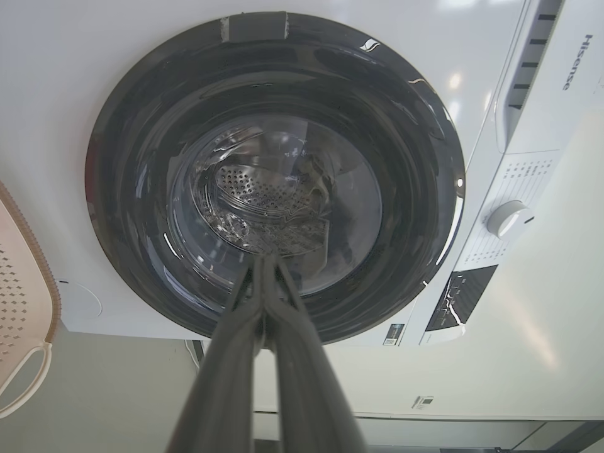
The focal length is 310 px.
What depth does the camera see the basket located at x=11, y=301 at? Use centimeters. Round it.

40 cm

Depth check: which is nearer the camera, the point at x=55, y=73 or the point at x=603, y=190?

the point at x=55, y=73

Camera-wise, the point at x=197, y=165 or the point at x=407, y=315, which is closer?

the point at x=197, y=165

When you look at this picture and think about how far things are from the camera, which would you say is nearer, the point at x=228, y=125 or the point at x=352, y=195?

the point at x=228, y=125

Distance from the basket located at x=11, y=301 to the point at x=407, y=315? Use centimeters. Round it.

64 cm

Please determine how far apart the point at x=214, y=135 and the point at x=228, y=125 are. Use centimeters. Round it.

2 cm

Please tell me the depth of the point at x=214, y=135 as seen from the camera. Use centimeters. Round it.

36 cm

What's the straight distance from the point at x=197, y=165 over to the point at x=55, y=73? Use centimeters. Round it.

19 cm

